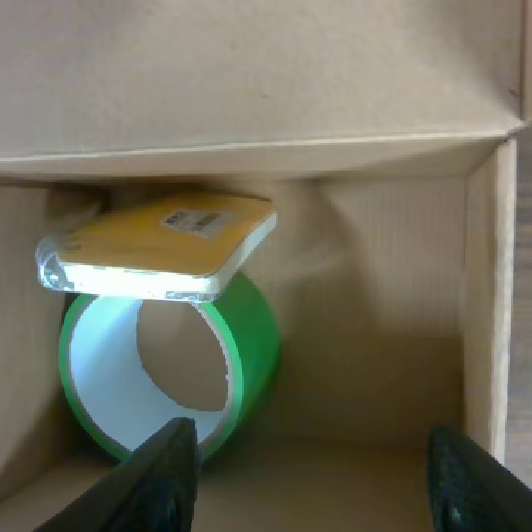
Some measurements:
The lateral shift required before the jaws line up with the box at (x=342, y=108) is 0.7 centimeters to the right.
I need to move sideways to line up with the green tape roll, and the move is 9.2 centimeters to the left.
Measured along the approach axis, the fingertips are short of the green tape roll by 10.7 centimeters.
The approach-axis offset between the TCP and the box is 5.7 centimeters.
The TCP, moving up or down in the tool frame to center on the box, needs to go 5.6 centimeters up.
